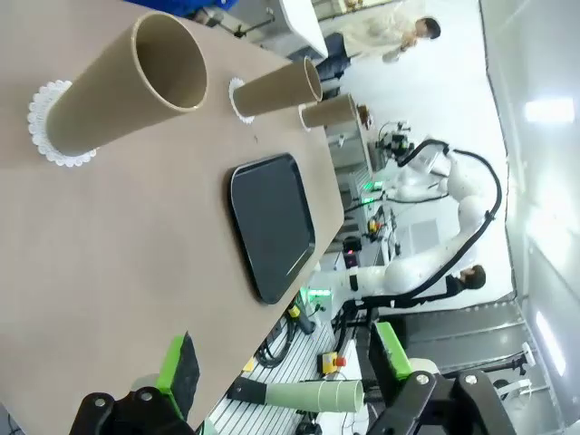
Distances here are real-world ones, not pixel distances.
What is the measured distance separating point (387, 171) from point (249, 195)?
2459 millimetres

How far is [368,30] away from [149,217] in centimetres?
283.5

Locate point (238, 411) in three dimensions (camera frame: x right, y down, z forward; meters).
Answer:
(-0.110, 0.446, 0.686)

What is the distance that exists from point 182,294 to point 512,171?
14.005ft

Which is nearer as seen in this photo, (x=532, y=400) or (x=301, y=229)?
(x=301, y=229)

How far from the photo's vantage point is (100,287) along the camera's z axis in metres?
0.298

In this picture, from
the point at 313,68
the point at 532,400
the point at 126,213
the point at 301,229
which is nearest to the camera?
the point at 126,213

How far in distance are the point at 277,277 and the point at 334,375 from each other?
2.332ft

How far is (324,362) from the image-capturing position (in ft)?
3.802

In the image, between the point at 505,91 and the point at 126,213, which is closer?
the point at 126,213

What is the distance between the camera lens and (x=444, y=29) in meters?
2.441

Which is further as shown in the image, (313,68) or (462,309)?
(462,309)

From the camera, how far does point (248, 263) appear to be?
0.570 meters

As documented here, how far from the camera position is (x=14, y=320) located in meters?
0.203

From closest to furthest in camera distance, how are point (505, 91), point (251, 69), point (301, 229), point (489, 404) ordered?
1. point (489, 404)
2. point (251, 69)
3. point (301, 229)
4. point (505, 91)

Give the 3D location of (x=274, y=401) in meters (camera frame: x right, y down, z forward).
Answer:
(-0.029, 0.468, 0.781)

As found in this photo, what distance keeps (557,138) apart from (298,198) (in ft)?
9.632

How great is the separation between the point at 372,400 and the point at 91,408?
1681mm

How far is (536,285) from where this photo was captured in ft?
10.130

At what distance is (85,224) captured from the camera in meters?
0.294

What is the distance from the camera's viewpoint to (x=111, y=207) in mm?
328

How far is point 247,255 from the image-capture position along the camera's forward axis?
0.547 meters

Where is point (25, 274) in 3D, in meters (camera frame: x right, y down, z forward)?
(-0.228, 0.045, 0.223)
